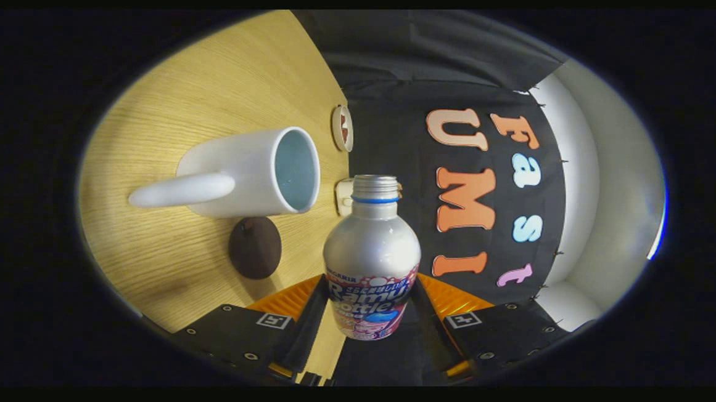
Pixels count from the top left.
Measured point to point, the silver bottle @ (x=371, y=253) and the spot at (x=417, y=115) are 76 cm apart.
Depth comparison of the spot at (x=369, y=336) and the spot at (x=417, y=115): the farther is the spot at (x=417, y=115).
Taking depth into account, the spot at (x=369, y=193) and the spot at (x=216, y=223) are 14 cm apart.
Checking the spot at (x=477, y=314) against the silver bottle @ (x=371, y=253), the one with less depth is the spot at (x=477, y=314).
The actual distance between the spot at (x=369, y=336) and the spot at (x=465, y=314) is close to 9 cm.
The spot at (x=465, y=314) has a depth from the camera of 7 cm.
